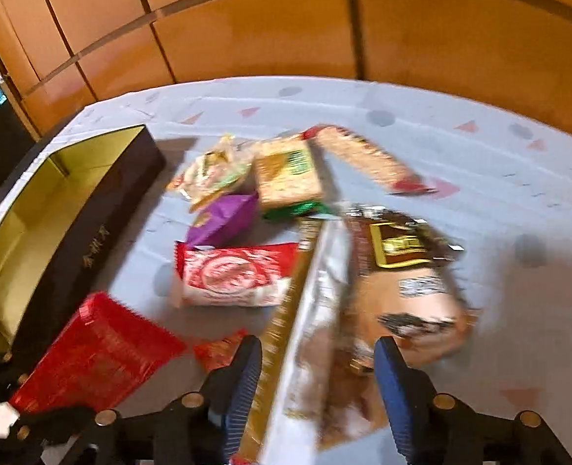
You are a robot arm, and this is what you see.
Prompt: Tell me how far into the scene the spot at pixel (171, 57) sits, measured from the camera.
1: 30.0 cm 2: 18.3 cm 3: 49.0 cm 4: 11.2 cm
Response: 3

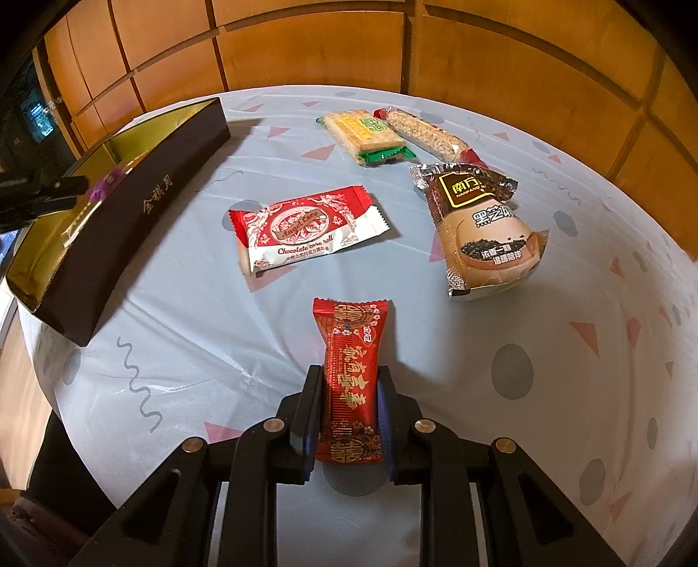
Prompt: Tell me how far into the scene the spot at pixel (510, 287) sits, measured from the camera.
1: 29.2 cm 2: 14.2 cm 3: 20.4 cm 4: 41.9 cm
Response: 2

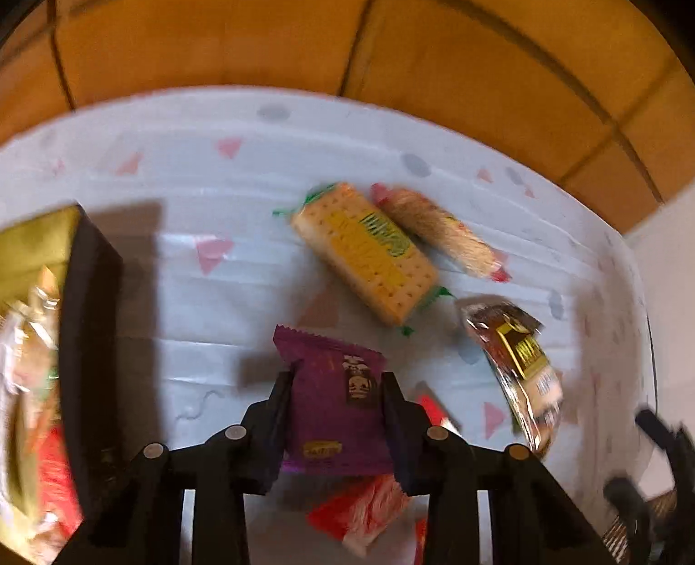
Prompt: Tell me how far into the scene the spot at pixel (508, 417) sits, measured from the camera.
1: 16.1 cm 2: 9.3 cm
Response: 1

